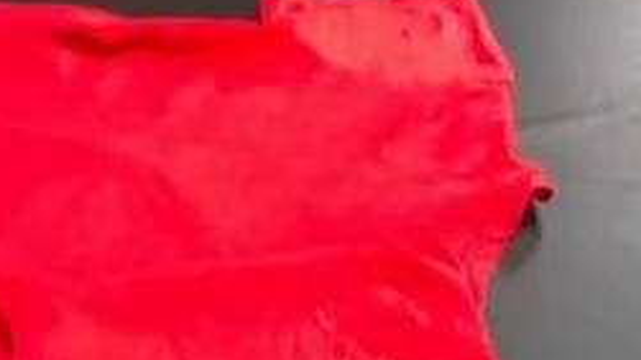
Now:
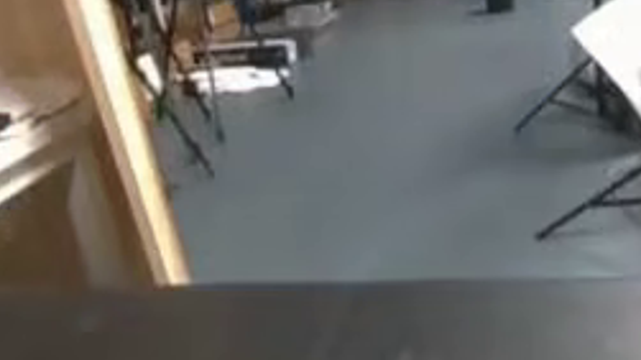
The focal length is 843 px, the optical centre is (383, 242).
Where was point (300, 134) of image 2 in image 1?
out of view
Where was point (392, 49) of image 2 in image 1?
out of view
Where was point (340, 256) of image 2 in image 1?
hidden
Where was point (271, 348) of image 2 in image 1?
out of view
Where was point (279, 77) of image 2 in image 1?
out of view
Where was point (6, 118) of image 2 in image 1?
out of view
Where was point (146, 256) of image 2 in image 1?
out of view
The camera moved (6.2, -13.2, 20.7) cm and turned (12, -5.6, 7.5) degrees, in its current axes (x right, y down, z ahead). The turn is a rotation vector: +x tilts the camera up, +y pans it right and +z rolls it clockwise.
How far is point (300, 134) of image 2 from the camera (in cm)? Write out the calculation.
In image 1: out of view, so can't triangulate
Estimated depth ≈ 375.6 cm
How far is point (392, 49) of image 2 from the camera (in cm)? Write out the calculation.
In image 1: out of view, so can't triangulate
Estimated depth ≈ 498.1 cm
